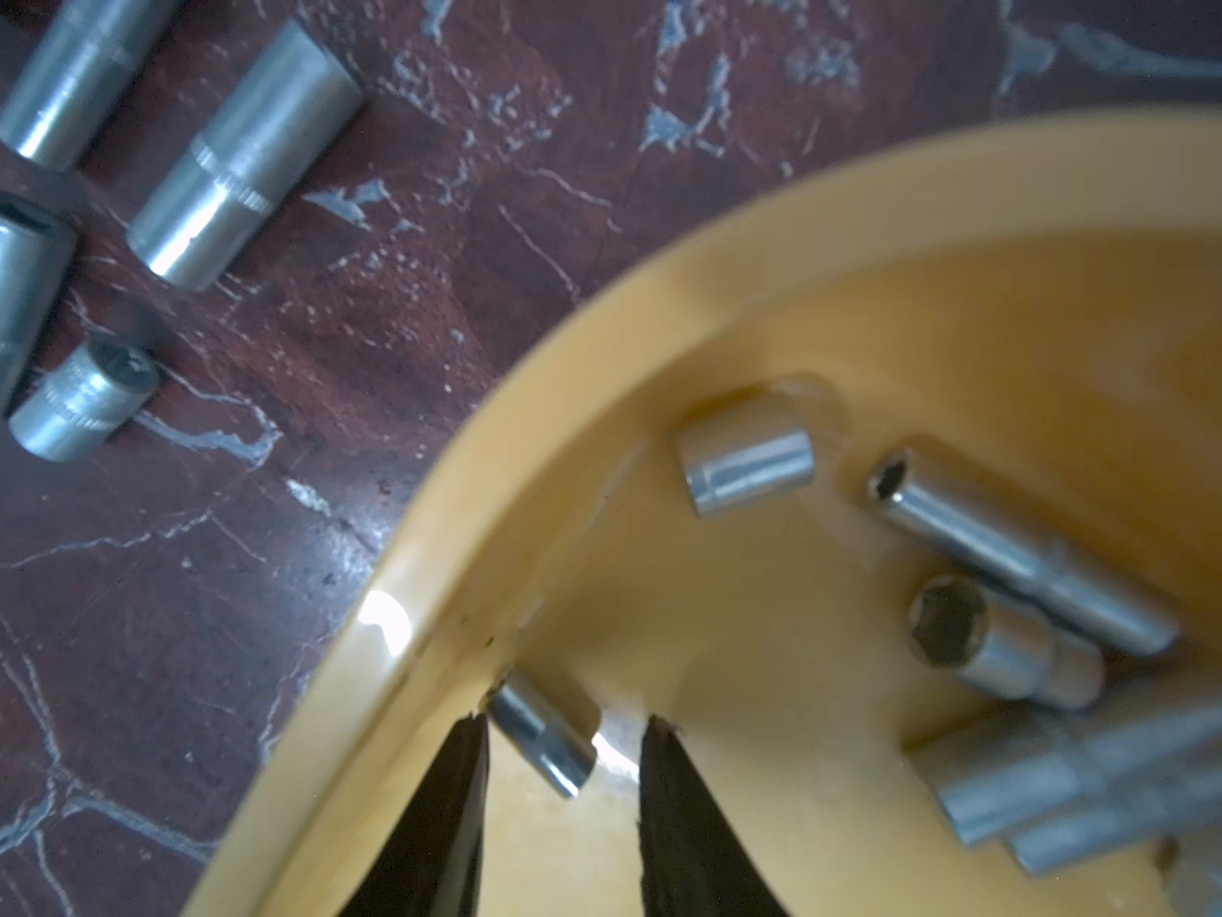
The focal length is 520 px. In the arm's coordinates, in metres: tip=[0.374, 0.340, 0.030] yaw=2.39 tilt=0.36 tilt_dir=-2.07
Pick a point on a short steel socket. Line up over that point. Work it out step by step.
Short steel socket: pixel (542, 743)
Going straight down, the gripper lands at: (563, 725)
Offset right in the picture ≈ -0.004 m
Offset up in the picture ≈ -0.003 m
Picture right, in the arm's axes = (cos(yaw), sin(yaw)) = (cos(2.39), sin(2.39)) = (-0.731, 0.683)
Picture up, in the arm's axes = (-sin(yaw), cos(yaw)) = (-0.683, -0.731)
Move = offset right × picture right + offset up × picture up = -0.004 × (-0.731, 0.683) + (-0.003) × (-0.683, -0.731) = (0.005, -0.001) m
Goal = tip + move = (0.374, 0.340) + (0.005, -0.001) = (0.379, 0.339) m
Length of the move = √(0.005² + (-0.001)²) = 0.005 m
Already lined up (within 0.02 m)? 0.005 < 0.02, so yes
